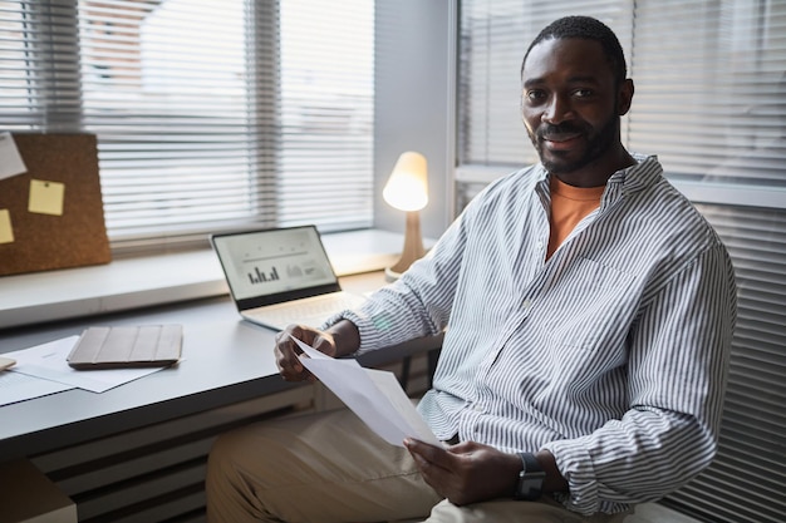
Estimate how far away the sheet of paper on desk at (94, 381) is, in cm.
145.2
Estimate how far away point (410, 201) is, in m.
2.139
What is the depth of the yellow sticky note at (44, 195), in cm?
204.1
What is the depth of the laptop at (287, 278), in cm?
194.0
